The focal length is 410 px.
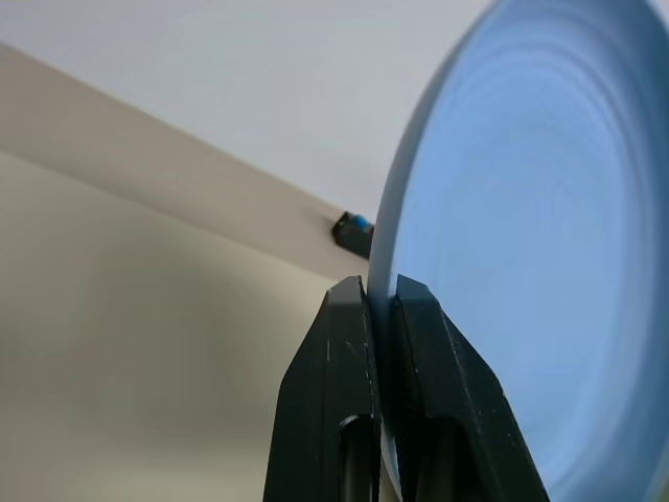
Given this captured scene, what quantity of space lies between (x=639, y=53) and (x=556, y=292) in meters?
0.099

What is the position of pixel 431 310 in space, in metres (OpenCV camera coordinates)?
(0.018, 0.010, 0.076)

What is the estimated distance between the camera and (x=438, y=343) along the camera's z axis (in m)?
0.070

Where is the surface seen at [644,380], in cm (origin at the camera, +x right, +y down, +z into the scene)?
(14.6, 6.0, 19.3)

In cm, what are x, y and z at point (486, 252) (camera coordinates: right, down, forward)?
(5.0, -0.1, 13.6)

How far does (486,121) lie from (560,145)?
0.153ft

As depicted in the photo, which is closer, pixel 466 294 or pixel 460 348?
pixel 460 348

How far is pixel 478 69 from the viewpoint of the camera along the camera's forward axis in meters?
0.123

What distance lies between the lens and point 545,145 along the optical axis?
0.151 meters

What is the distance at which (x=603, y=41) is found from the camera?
15.0 cm

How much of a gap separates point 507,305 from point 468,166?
0.173 ft

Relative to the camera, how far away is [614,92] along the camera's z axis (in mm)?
165

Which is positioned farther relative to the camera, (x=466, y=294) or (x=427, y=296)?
(x=466, y=294)

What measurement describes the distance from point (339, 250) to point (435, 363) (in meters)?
0.518

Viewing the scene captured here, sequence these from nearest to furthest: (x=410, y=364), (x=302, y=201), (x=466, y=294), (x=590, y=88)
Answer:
(x=410, y=364) → (x=466, y=294) → (x=590, y=88) → (x=302, y=201)

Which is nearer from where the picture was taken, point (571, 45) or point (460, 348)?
point (460, 348)

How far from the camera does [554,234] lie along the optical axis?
0.162 meters

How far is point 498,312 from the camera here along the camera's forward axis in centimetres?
14.2

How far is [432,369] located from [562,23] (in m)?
0.134

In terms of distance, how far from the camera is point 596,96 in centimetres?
16.2

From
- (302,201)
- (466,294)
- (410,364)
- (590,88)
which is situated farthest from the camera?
(302,201)

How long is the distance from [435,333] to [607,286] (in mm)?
161

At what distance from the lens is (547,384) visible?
0.553 feet
